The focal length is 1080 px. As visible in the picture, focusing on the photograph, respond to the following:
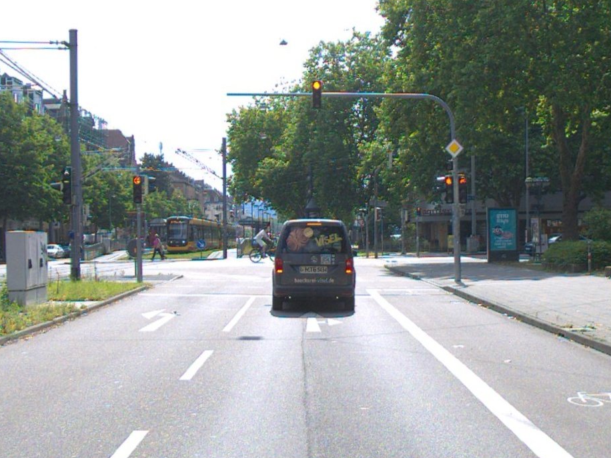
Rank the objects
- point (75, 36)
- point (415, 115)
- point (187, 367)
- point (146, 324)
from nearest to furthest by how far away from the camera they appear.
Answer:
1. point (187, 367)
2. point (146, 324)
3. point (75, 36)
4. point (415, 115)

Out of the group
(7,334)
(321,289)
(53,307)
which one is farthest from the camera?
(321,289)

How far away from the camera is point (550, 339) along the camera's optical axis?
16.1 m

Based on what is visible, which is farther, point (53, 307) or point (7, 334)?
point (53, 307)

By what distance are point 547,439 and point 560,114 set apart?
47880 millimetres

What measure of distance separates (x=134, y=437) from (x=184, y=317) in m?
12.1

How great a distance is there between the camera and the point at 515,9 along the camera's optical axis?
43260mm

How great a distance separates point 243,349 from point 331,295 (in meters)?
7.21

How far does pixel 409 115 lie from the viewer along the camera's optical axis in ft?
175

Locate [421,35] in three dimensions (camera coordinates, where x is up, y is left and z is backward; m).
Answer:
(9.15, -5.75, -53.24)

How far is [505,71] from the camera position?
1789 inches

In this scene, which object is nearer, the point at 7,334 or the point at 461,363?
the point at 461,363

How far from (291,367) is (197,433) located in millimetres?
4178

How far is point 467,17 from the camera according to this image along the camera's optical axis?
45665mm

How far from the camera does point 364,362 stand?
1324 centimetres

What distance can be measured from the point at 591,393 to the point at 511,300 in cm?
1280

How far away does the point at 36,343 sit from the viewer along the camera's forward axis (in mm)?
15755

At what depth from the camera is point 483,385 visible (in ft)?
36.5

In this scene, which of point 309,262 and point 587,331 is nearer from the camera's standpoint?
point 587,331

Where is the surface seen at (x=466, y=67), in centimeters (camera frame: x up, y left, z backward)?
(641, -672, -4485)

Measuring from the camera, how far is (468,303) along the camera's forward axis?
81.6 ft

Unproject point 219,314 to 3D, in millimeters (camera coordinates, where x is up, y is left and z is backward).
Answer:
(-1605, 1711, -21354)

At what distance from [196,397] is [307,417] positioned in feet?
5.20
